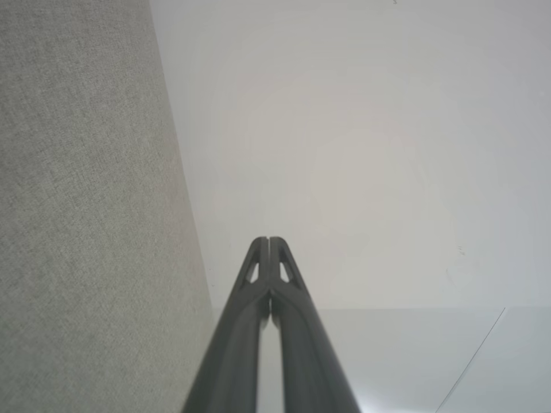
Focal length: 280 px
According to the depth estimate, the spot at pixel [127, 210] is 242 mm from the camera.
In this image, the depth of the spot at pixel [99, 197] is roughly 207 mm.
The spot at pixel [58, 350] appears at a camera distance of 168 mm.
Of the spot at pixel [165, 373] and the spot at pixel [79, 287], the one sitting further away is the spot at pixel [165, 373].
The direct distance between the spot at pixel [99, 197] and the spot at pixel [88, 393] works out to 140 mm.
